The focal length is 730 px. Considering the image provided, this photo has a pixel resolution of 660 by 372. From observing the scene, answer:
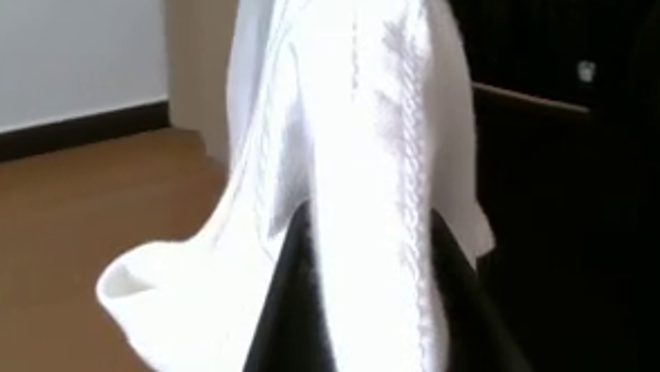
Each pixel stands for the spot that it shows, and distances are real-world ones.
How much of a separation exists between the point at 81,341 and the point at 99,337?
3.6 centimetres

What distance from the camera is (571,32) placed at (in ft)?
1.804

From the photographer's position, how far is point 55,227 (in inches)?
65.05

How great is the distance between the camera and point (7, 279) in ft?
4.976

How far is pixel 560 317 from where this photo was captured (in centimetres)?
69.3

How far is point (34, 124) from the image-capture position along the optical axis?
6.008ft

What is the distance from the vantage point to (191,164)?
6.195 feet

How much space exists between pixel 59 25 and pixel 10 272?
1.994 ft

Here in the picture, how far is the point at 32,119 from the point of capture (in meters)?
1.821

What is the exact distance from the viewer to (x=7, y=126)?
1.804m

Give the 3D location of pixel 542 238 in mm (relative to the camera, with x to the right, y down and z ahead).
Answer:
(194, 49, 664)

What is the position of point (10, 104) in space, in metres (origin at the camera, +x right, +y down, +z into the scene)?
(-0.793, -0.202, 1.780)

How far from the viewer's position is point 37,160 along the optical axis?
6.026 feet

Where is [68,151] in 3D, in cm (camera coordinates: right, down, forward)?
(-68.3, -8.9, 187.6)
